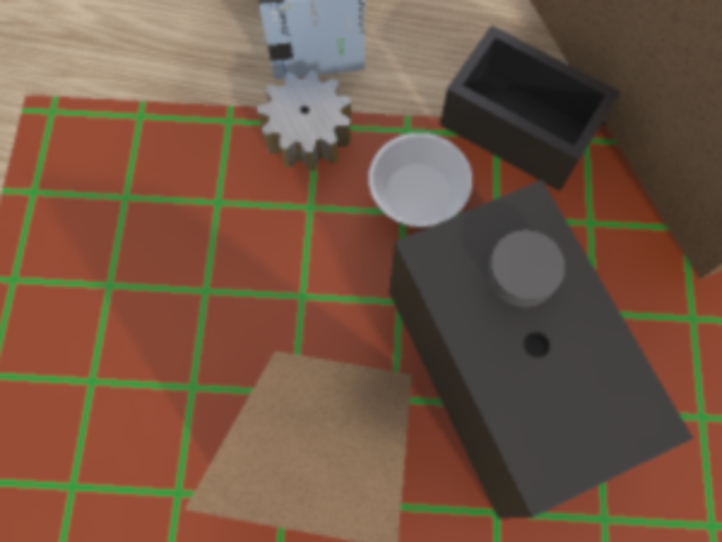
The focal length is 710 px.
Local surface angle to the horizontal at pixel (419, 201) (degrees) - 0 degrees
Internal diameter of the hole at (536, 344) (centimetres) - 1.1cm
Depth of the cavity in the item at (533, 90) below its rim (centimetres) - 3.1cm
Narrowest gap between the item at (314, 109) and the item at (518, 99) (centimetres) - 5.1cm
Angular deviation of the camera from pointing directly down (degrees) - 19 degrees
